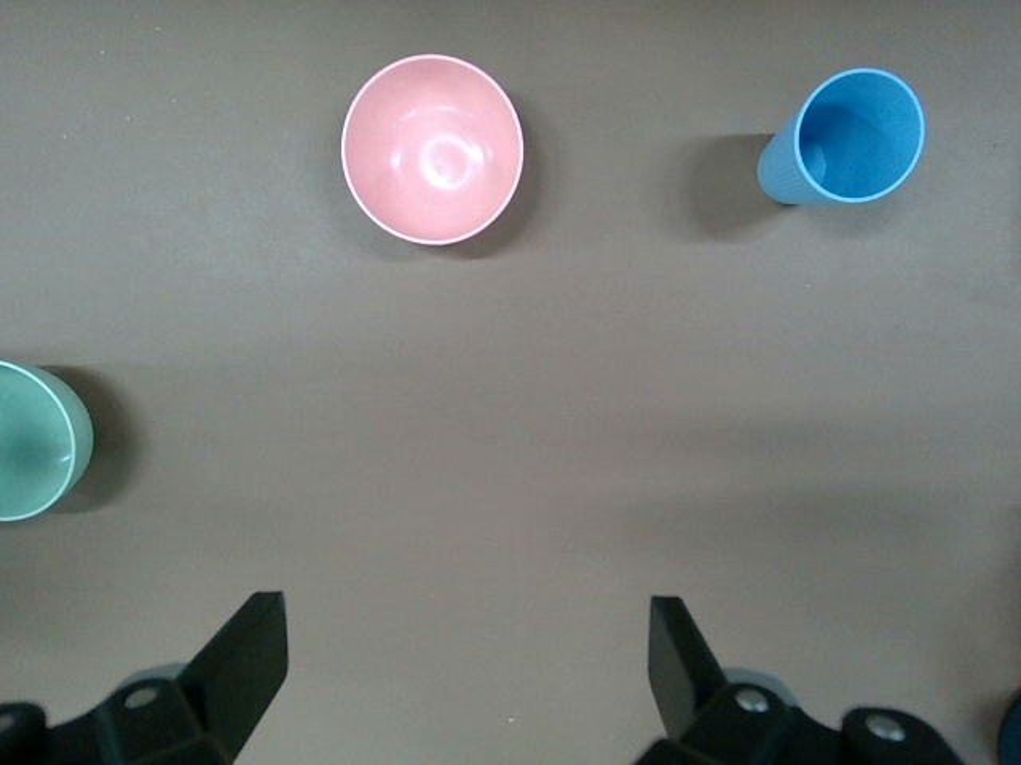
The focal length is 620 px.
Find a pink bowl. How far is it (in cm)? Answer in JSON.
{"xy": [433, 150], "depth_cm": 49.1}
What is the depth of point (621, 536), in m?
0.547
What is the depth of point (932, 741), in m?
0.093
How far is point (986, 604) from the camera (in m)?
0.545
